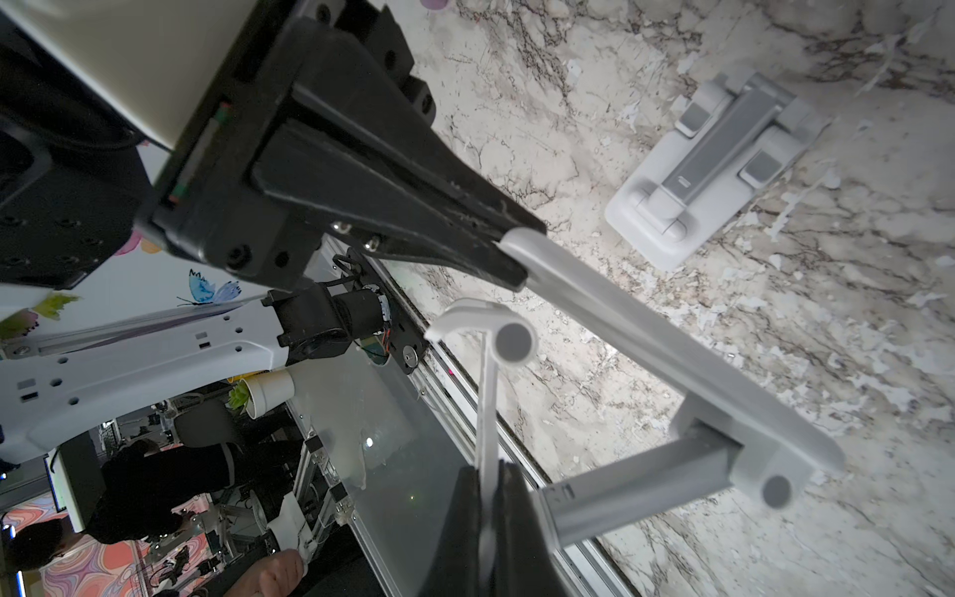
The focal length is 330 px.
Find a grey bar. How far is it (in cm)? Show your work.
Position in the image: (754, 108)
Edges: (708, 131), (734, 156)
Size in pixels = sqrt((734 - 708)^2 + (156 - 131)^2) = 36 px
Physical size: about 2.1 cm
Depth = focal length * physical size / size in pixels = 330 * 2.1 / 36 = 19.2 cm
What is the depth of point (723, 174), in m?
0.208
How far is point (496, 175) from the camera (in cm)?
33.3
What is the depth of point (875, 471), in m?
0.202
